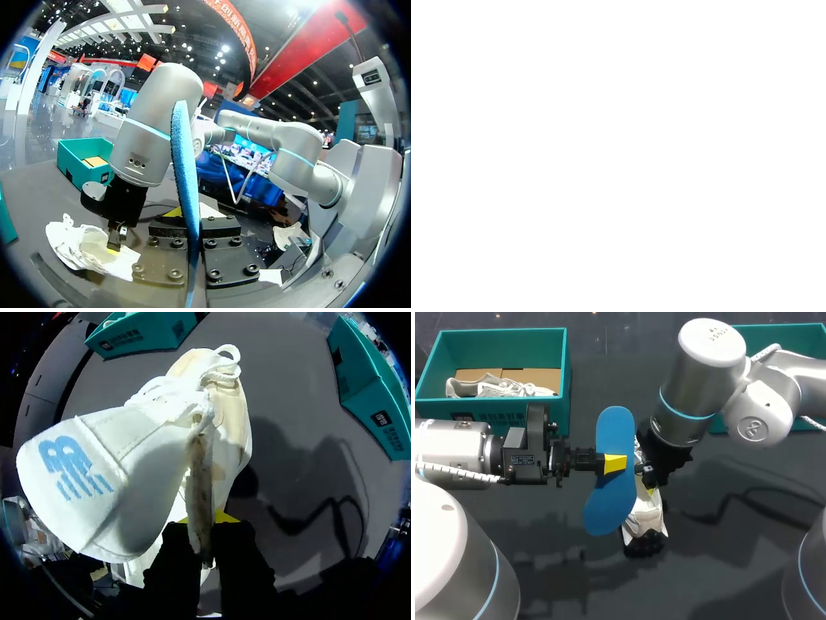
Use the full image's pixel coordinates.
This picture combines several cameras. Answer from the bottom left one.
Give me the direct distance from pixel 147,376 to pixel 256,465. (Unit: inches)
11.9 inches
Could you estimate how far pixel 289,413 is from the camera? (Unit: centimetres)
19.5 centimetres
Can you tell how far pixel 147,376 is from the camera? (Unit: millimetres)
251 millimetres
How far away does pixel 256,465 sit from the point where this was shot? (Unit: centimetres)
20.3 centimetres
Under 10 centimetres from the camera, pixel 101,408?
no
